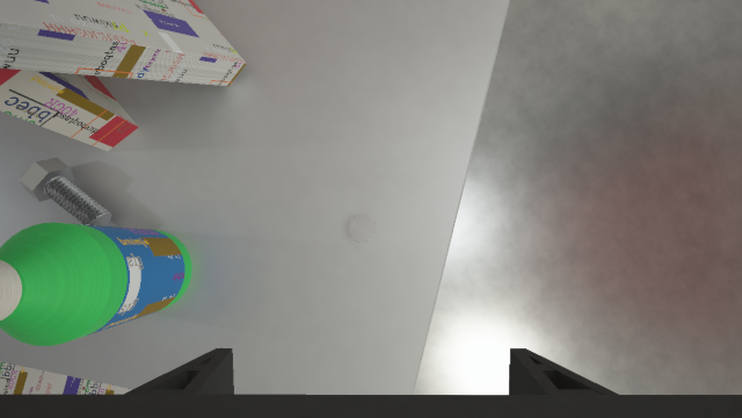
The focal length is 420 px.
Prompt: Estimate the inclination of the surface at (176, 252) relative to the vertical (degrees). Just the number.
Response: 0

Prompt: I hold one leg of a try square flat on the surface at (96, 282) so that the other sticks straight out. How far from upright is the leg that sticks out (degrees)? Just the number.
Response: 58

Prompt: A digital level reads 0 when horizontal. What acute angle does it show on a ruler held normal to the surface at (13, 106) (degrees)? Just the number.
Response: 0

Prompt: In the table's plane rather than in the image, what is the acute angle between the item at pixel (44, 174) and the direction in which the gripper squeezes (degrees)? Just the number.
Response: 38

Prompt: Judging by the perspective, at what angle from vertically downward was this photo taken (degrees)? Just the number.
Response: 5

